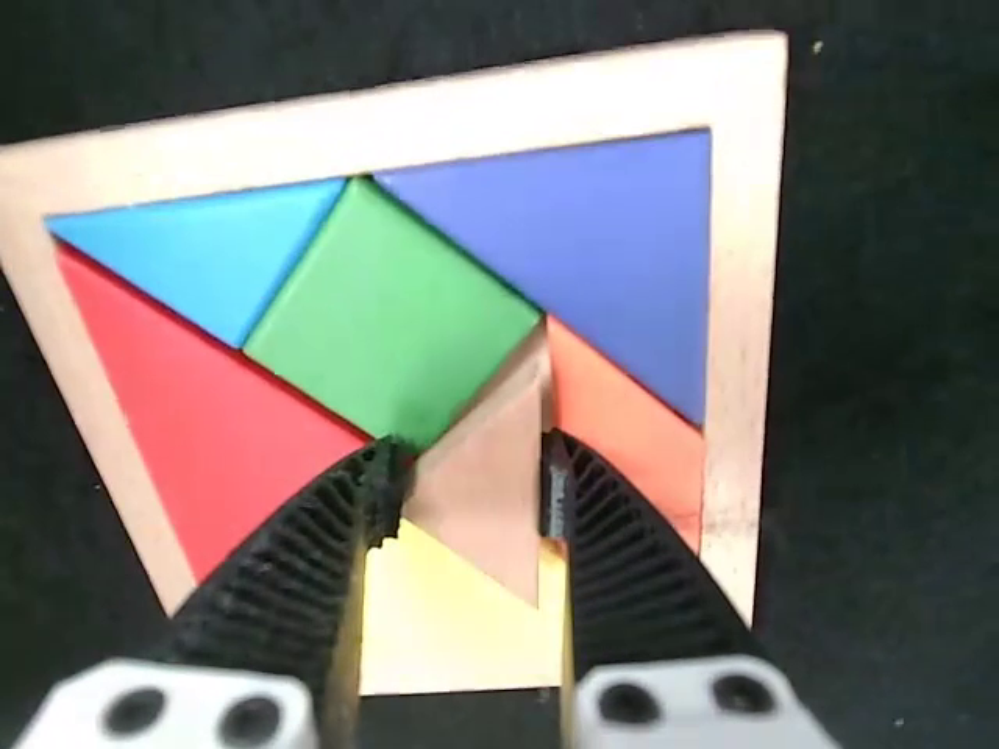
(1) Scanning the photo from the right edge inward, does the light-blue triangle @ <205, 258> show up later than the pale triangle @ <486, 500>?
Solution: yes
(2) After rotating the frame by 180°, which direction from the light-blue triangle @ <205, 258>, left or right, would you look to find the green square?
Solution: left
(3) If the arm reached for the image centre instead of the tray @ <748, 312>, which way would it need to shift to reach the tray @ <748, 312>, left or right?
Solution: right
(4) If the picture were mirrored top-to-bottom, would the pale triangle @ <486, 500> then sit nearer the bottom edge than the light-blue triangle @ <205, 258>?
Solution: no
